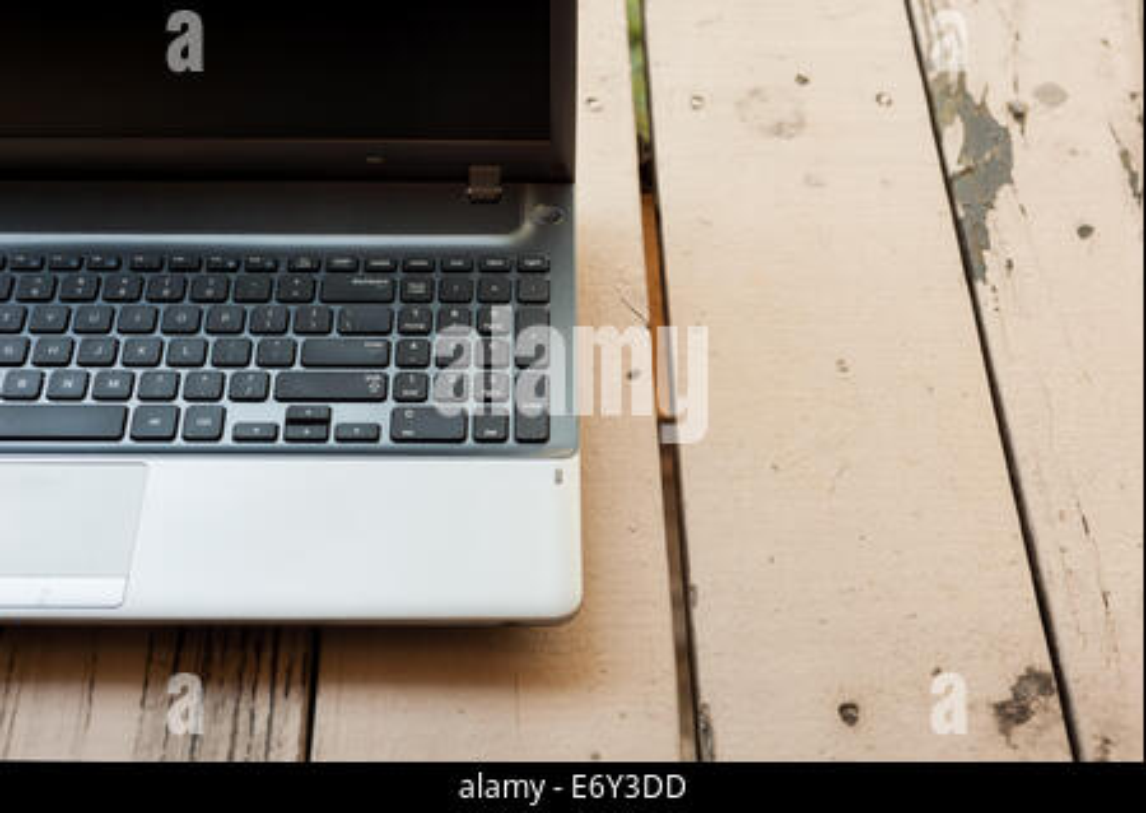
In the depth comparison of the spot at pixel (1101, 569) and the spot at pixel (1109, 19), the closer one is the spot at pixel (1101, 569).
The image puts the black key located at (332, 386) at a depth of 63 centimetres.
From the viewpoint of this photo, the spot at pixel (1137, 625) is 63 centimetres away.
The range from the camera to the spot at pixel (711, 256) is 70 centimetres.
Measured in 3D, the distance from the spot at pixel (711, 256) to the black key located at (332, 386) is 19 centimetres.
